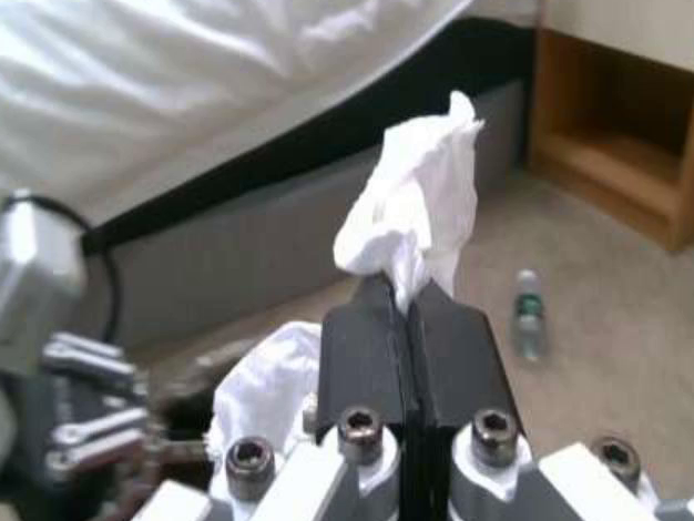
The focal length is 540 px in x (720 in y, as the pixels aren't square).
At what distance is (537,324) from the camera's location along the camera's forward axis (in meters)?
0.88

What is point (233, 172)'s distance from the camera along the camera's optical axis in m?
0.96

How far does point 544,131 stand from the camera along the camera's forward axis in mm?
1278

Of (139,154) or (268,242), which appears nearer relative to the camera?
(139,154)

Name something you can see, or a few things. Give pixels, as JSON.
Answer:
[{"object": "tissue", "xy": [412, 206]}]

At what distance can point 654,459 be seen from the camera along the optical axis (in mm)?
735

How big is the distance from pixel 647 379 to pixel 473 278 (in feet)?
1.10

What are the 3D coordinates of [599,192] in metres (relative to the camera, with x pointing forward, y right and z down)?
(1.175, 0.549, -0.110)

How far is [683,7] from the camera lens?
894 mm

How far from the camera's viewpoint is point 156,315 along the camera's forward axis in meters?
0.96

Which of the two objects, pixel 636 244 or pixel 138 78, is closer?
pixel 138 78

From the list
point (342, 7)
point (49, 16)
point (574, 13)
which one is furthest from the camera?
point (574, 13)

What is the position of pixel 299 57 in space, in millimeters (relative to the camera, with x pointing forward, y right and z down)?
(872, -74, -241)

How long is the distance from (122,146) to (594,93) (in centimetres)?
107.9

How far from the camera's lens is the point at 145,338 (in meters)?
0.96

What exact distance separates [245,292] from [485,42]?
629 millimetres

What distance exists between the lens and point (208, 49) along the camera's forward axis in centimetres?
78.9

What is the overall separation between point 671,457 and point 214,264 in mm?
754
